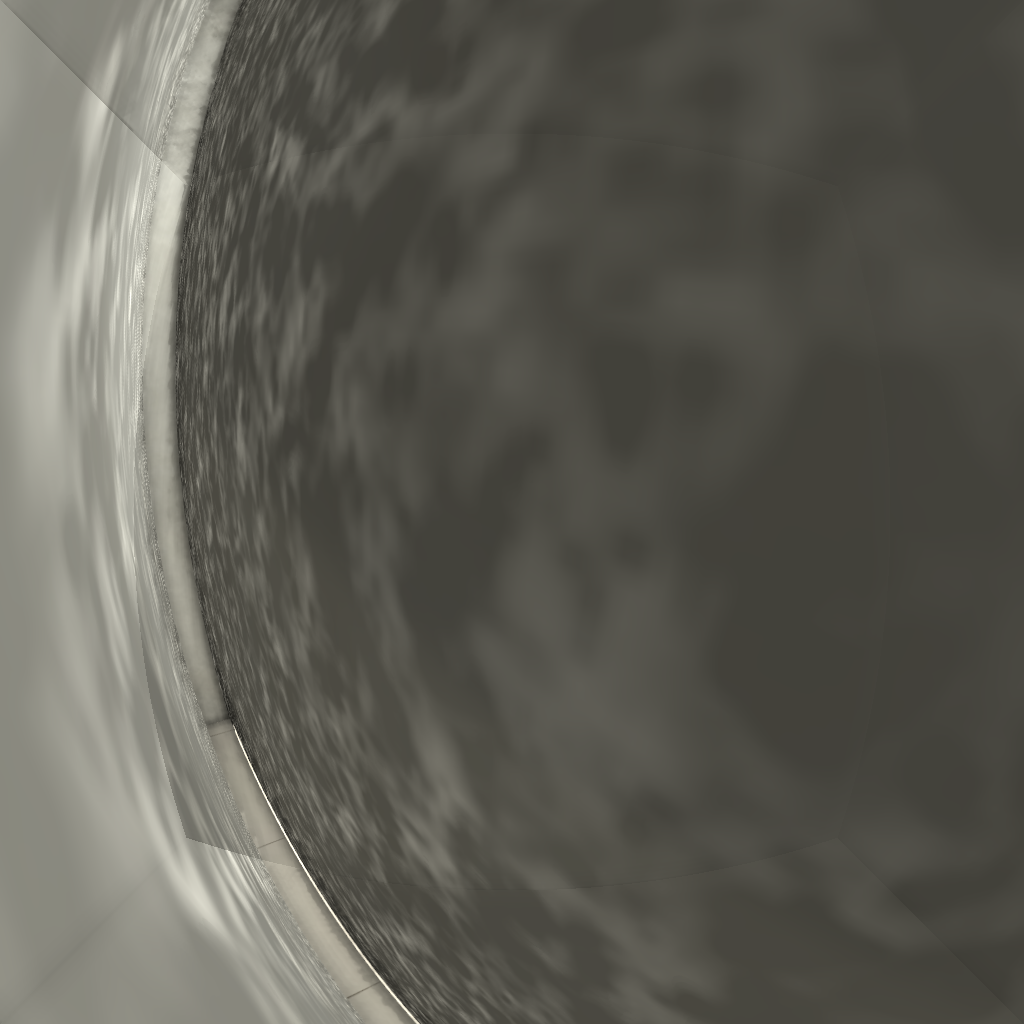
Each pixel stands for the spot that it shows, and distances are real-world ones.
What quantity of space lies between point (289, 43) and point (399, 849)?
655 millimetres

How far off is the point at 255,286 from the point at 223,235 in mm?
232

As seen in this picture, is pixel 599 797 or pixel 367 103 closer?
pixel 599 797

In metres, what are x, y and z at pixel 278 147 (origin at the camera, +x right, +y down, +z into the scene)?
(-0.173, -0.270, 0.255)

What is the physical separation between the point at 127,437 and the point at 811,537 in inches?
14.05

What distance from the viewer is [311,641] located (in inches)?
11.51

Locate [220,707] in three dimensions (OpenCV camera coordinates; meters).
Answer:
(-1.080, 0.724, 1.457)

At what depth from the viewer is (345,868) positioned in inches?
17.73

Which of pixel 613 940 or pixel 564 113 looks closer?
pixel 564 113

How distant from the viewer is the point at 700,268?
7.6cm

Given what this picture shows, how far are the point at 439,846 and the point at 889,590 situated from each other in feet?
0.786

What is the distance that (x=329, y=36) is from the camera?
0.609ft

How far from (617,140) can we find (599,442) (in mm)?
69

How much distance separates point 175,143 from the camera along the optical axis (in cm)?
81.5

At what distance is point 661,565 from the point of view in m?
0.094

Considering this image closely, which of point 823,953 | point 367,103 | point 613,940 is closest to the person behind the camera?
point 823,953

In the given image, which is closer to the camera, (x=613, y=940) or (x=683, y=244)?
(x=683, y=244)

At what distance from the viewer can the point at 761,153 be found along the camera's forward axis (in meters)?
0.061

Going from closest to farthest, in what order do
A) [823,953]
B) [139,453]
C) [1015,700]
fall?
[1015,700], [823,953], [139,453]

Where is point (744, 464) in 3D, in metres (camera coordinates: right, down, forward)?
(0.041, -0.008, 0.078)

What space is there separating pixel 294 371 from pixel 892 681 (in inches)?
11.04

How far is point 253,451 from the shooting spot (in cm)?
34.0

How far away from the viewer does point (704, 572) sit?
0.285ft
